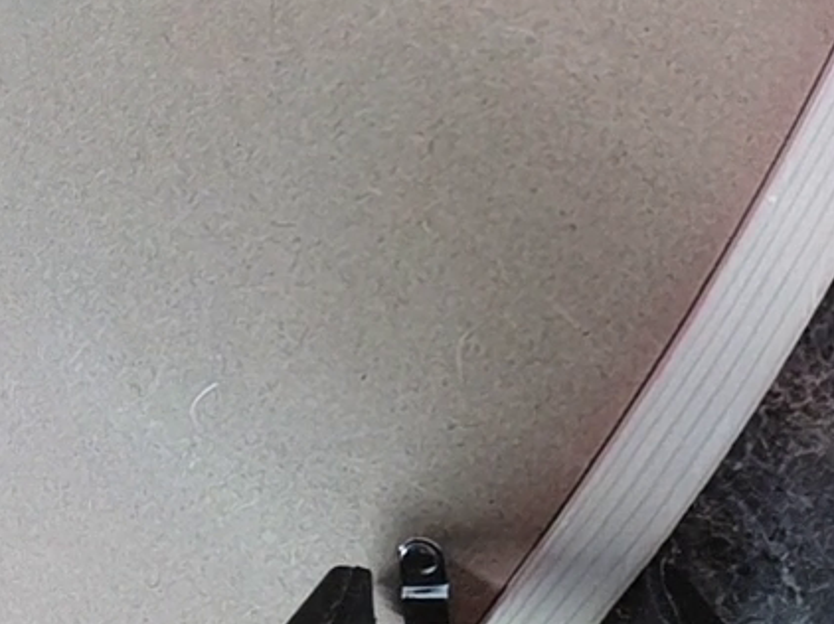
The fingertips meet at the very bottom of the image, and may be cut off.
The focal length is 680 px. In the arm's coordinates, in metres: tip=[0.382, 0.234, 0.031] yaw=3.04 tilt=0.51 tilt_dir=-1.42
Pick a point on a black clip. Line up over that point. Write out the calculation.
Black clip: at (423, 567)
Going straight down, the gripper lands at: (509, 578)
Offset right in the image ≈ -0.014 m
Offset up in the image ≈ 0.003 m
Image right, in the arm's axes = (cos(yaw), sin(yaw)) = (cos(3.04), sin(3.04)) = (-0.995, 0.101)
Image up, in the arm's axes = (-sin(yaw), cos(yaw)) = (-0.101, -0.995)
Move = offset right * image right + offset up * image up = -0.014 * (-0.995, 0.101) + 0.003 * (-0.101, -0.995) = (0.014, -0.004) m
Goal = tip + move = (0.382, 0.234) + (0.014, -0.004) = (0.396, 0.230) m
Length of the move = sqrt(0.014^2 + (-0.004)^2) = 0.015 m
Lined up already (within 0.02 m)? 0.015 < 0.02, so yes
